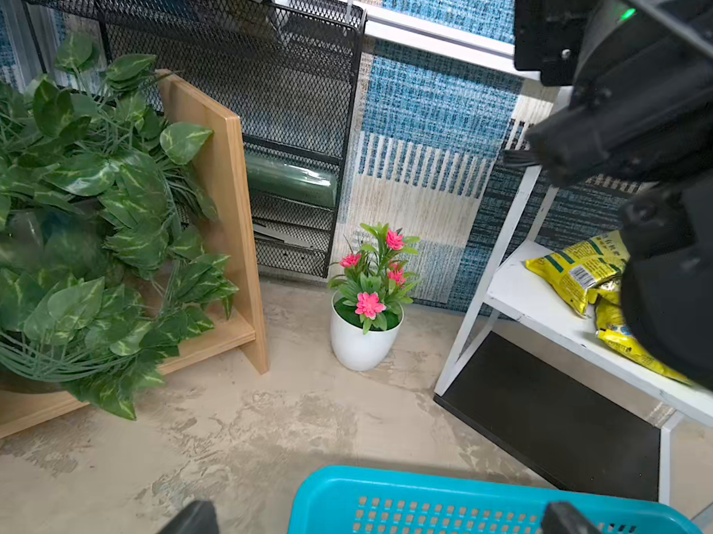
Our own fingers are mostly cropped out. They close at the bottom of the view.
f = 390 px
the yellow fertilizer bag near x=587, y=264 along-axis offset from the gripper tips	34 centimetres
the flower pot near x=361, y=350 lateral displacement relative to the gripper	3 centimetres left
L/R offset from the gripper to the yellow fertilizer bag near x=587, y=264	23 centimetres right
TCP to the flower pot near x=361, y=350 along tool axis	37 centimetres
